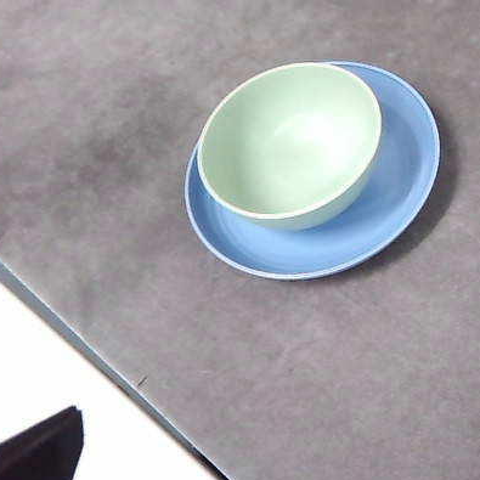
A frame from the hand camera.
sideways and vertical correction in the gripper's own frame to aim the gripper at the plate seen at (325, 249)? Right: 1.2in / down: 1.8in.
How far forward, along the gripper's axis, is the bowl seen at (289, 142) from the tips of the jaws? 14.0in.
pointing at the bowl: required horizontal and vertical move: Right: 0.2in / up: 0.9in.
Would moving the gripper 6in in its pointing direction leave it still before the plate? Yes.
